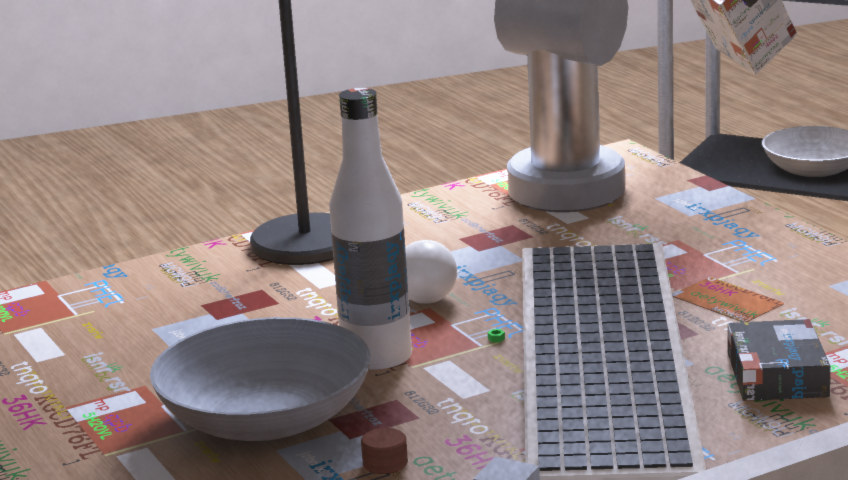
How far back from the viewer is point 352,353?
4.983 ft

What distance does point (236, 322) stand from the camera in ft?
5.11

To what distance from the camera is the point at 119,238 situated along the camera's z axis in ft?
12.91

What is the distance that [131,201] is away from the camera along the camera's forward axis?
4137 mm

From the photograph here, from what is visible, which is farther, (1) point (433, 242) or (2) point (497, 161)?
(2) point (497, 161)

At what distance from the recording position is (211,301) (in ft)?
5.63

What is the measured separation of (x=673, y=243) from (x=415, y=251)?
0.895 ft

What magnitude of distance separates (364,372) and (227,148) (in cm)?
301.9

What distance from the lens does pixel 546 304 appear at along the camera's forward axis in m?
1.63

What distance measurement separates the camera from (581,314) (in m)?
1.61

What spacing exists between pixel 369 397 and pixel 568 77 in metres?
0.47

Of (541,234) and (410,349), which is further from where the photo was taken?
(541,234)

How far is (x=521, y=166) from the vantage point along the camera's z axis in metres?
1.90

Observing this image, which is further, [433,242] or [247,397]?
[433,242]

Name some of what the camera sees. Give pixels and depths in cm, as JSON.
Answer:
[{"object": "ball", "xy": [429, 271], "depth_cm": 165.3}, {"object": "keyboard", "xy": [605, 366], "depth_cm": 151.7}]

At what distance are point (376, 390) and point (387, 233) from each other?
0.420 ft

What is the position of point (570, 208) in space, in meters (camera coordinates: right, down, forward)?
(0.145, -0.031, 1.867)

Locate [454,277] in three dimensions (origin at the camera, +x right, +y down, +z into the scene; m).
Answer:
(0.027, 0.033, 1.670)
